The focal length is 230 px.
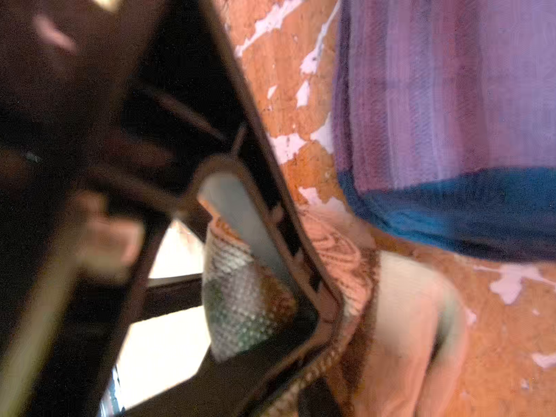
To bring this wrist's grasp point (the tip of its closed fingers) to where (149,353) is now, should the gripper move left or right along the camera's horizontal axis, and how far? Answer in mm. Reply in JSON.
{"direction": "left", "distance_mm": 66}

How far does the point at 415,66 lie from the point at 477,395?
0.113m

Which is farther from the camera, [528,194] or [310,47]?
[310,47]

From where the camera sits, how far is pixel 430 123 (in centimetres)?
7.7

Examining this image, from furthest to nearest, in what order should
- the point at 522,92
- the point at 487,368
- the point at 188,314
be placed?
the point at 188,314
the point at 487,368
the point at 522,92

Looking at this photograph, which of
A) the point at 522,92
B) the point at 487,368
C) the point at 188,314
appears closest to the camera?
the point at 522,92

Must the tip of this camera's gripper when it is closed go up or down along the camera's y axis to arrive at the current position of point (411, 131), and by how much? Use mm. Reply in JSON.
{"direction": "up", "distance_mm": 71}

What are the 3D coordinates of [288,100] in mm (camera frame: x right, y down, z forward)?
(4, -42, 98)

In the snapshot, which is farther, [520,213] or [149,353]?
[149,353]

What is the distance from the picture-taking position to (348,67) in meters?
0.085

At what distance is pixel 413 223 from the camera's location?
0.236ft

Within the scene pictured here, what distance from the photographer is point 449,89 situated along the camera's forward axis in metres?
0.076

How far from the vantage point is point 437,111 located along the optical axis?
77mm

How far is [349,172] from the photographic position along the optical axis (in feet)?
0.284

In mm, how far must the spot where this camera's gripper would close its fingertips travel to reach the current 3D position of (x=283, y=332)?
41

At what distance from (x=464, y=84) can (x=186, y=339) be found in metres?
0.156

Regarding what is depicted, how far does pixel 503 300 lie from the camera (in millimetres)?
89

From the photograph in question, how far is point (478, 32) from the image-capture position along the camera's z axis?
0.073m

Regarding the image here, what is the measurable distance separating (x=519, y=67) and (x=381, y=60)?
36mm

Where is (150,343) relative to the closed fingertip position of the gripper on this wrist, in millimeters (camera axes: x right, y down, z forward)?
(-65, 25, 37)

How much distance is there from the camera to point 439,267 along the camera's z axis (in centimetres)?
9.3

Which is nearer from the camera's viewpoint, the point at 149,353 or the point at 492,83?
the point at 492,83

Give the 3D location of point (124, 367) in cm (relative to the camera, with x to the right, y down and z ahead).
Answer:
(-9.6, 9.3, 14.0)

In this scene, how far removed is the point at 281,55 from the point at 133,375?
0.185 metres

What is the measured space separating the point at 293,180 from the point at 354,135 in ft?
0.096

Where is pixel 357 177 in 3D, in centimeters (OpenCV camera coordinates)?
(2.7, -1.0, 8.4)

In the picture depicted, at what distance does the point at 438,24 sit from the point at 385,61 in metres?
0.016
